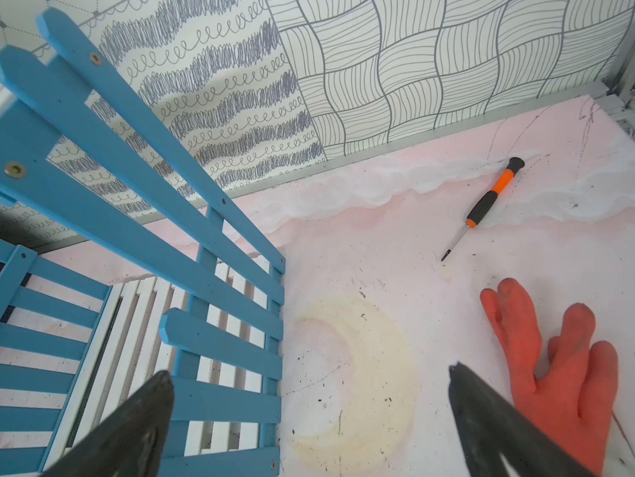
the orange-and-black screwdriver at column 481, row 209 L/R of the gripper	Right.
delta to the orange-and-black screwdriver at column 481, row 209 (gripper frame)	18.8 cm to the right; 3.8 cm down; 22.2 cm forward.
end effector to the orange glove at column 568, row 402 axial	6.5 cm.
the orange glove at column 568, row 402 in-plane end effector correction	18.3 cm to the right; 10.7 cm down.
